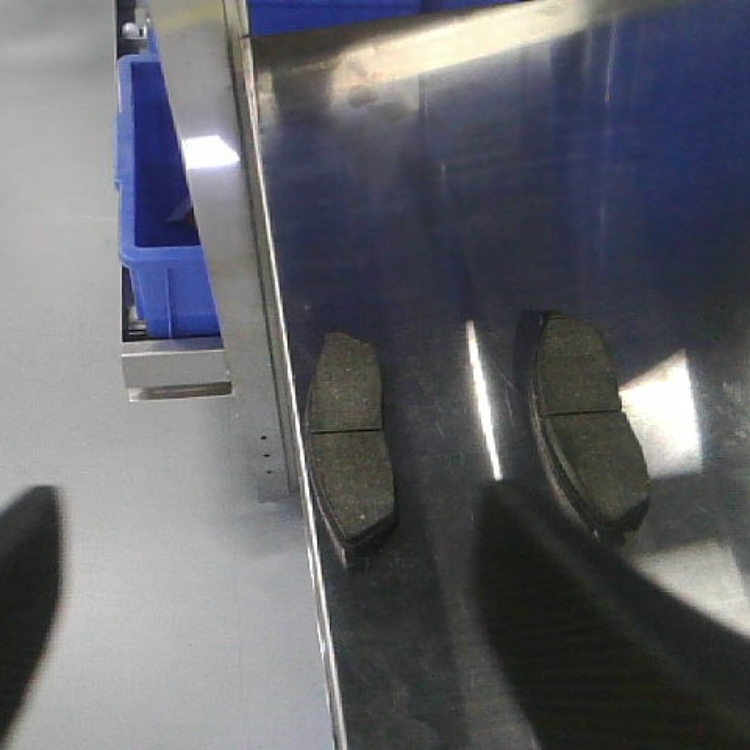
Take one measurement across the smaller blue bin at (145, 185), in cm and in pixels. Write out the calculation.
Actual size ≈ 35.9 cm
Endpoints: (118, 67), (181, 337)
Size in pixels = √((181 - 118)² + (337 - 67)²) = 277 px
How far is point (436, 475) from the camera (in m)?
0.325
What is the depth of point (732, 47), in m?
0.484
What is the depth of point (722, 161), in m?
0.427
